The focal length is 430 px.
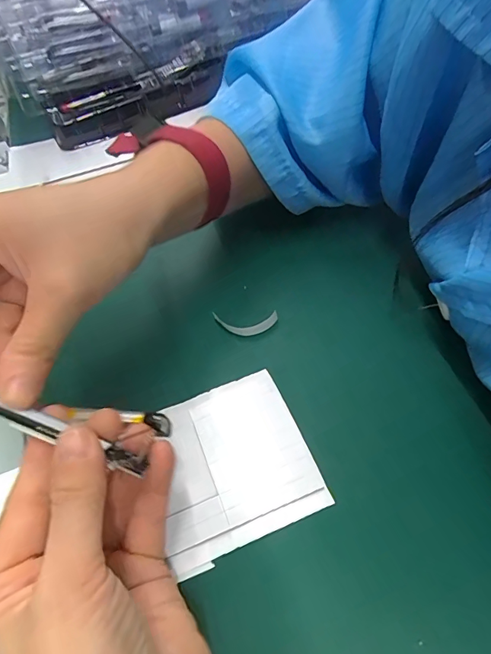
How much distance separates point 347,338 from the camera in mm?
261

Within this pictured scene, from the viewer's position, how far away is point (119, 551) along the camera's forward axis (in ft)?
0.58

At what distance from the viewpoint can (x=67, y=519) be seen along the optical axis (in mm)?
144

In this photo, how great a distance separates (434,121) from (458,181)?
3.3 centimetres

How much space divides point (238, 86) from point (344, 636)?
300mm

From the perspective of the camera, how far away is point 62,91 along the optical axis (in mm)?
386

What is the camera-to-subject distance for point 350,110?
9.49 inches

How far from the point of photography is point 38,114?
0.38m

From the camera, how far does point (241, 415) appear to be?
0.23 m

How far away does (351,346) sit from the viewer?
10.20 inches

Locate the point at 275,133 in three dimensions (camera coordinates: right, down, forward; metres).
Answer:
(0.018, -0.113, 0.249)

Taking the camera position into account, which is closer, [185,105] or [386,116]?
[386,116]

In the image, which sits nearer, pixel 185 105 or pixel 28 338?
pixel 28 338

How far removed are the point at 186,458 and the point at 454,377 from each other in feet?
0.51

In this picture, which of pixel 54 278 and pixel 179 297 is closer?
pixel 54 278

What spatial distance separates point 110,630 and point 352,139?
25.6 centimetres

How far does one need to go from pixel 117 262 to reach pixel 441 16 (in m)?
0.17

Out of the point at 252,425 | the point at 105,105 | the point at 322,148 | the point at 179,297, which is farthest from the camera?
the point at 105,105

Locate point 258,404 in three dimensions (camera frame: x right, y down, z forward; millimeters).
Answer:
(7, 43, 234)

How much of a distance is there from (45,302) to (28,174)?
0.28m

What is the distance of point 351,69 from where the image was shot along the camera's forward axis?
239 millimetres

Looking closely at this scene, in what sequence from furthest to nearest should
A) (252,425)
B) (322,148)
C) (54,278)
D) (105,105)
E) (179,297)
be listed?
1. (105,105)
2. (179,297)
3. (322,148)
4. (252,425)
5. (54,278)

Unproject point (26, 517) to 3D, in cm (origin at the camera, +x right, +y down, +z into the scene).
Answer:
(-8.4, 7.3, 16.4)
